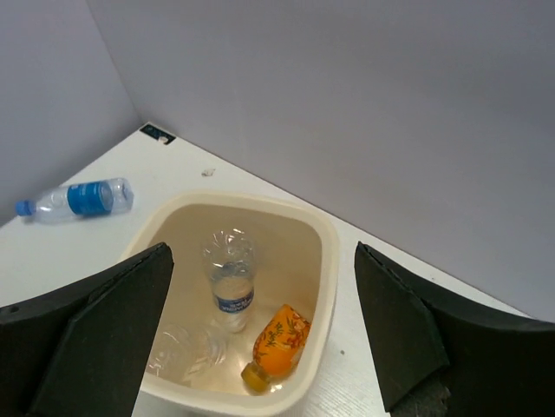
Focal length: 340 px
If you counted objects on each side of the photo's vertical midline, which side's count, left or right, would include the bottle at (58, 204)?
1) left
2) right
1)
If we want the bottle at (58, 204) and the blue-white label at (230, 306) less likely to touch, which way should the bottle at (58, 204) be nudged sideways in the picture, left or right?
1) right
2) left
2)
